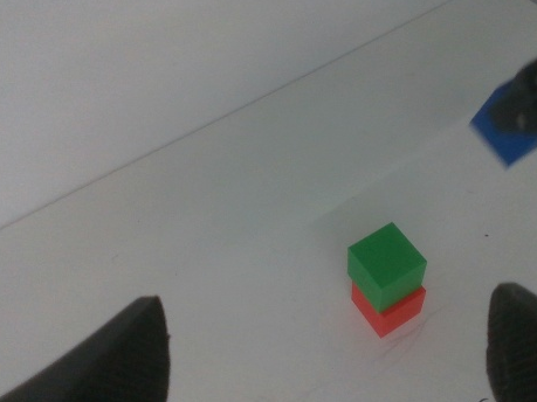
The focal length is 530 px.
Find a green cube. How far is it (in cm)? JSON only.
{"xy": [386, 261], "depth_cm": 45.0}
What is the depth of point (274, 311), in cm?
55.3
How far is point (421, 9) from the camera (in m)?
0.787
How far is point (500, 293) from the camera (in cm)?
11.0
